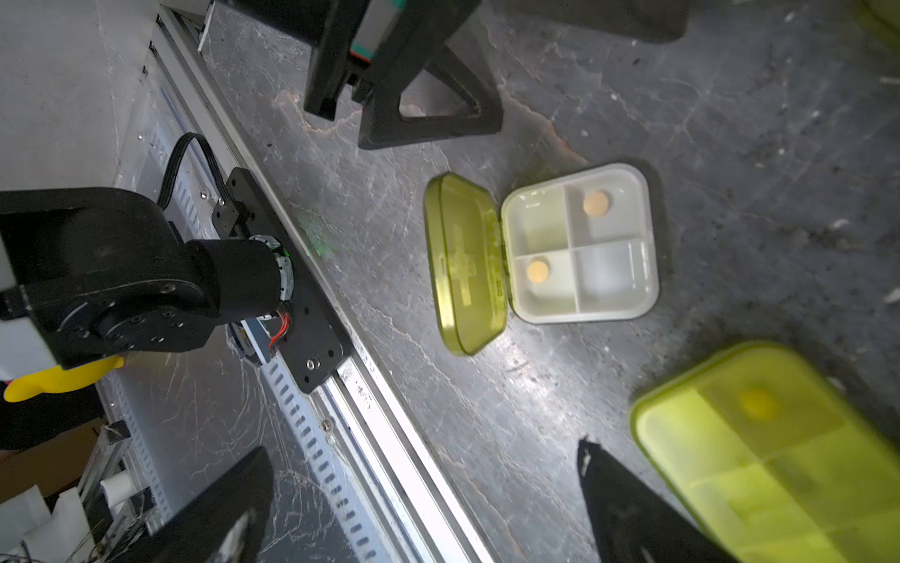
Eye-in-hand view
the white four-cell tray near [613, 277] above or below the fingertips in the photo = above
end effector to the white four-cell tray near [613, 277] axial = 83 millimeters
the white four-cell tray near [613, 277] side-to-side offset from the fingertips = 90 millimeters to the right
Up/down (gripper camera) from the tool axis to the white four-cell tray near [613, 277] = up
